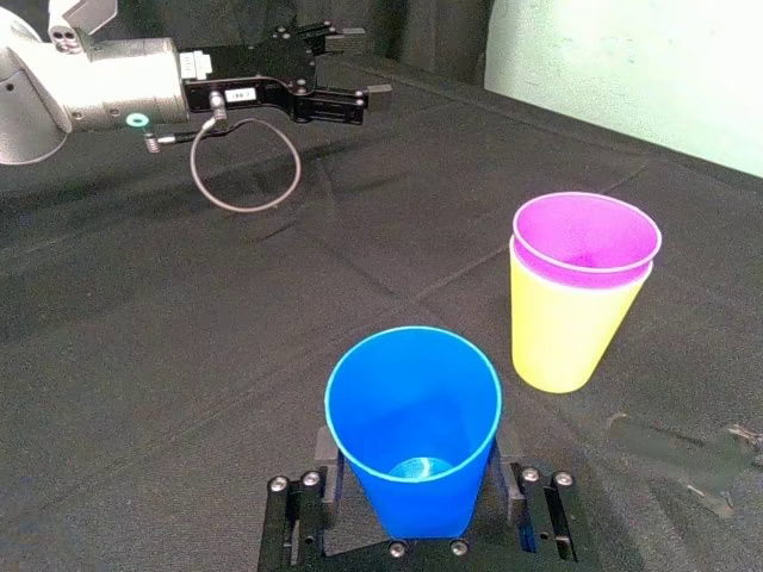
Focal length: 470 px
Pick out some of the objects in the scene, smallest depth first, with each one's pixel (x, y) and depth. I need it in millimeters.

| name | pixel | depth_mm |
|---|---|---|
| yellow plastic cup | [560, 334] | 223 |
| purple plastic cup | [569, 238] | 247 |

